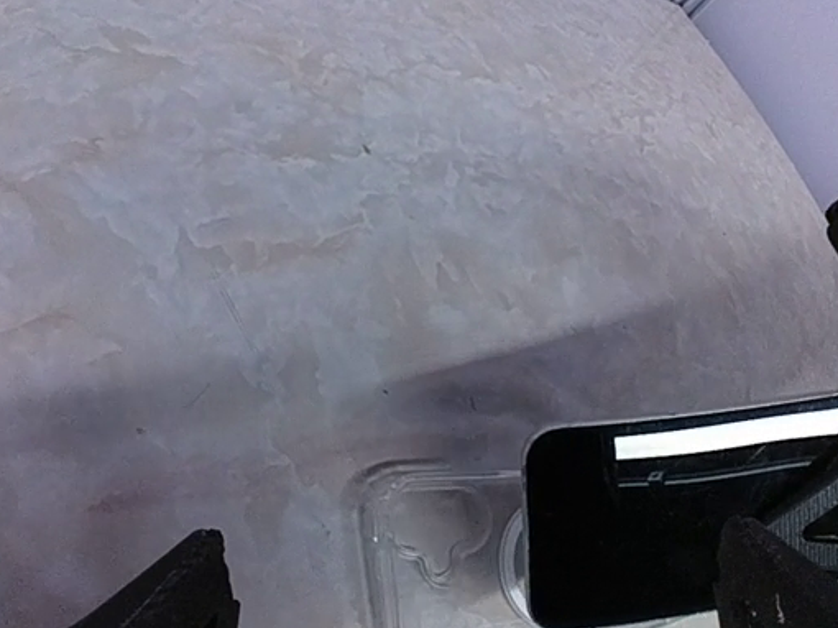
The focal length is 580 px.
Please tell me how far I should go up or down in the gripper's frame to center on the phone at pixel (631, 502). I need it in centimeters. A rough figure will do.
4 cm down
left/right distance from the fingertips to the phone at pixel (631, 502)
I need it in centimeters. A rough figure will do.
5 cm right
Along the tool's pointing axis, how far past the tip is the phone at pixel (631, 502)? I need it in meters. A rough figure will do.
roughly 0.05 m
